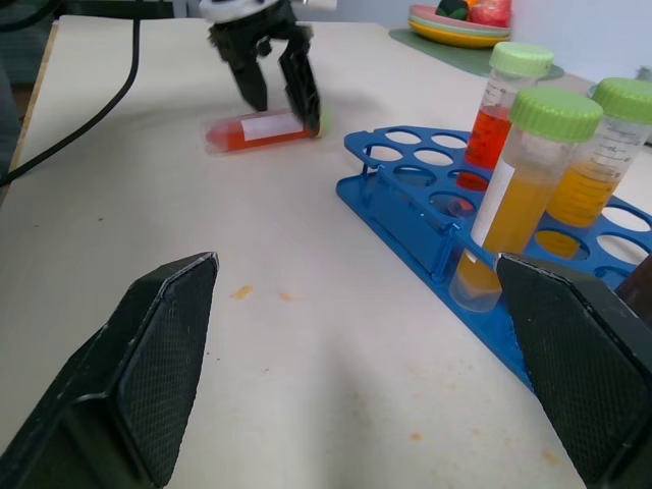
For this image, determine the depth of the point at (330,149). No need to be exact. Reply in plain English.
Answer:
The image puts the point at (330,149) at a depth of 37 cm.
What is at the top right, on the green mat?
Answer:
It is a stack of colourful plates with some items on top.
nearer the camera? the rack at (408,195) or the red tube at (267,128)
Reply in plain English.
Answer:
Depth-wise, of the rack at (408,195) and the red tube at (267,128), the nearer is the rack.
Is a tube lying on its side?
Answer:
Yes, one is.
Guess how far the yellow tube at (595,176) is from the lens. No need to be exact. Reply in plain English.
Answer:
Measured from the camera, the yellow tube at (595,176) is 21 cm away.
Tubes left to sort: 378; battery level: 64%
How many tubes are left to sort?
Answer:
378 tubes
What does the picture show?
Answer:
Two robot grippers work at a white table with a blue rack holding capped tubes of coloured liquid, while another tube of red liquid lies on the table.
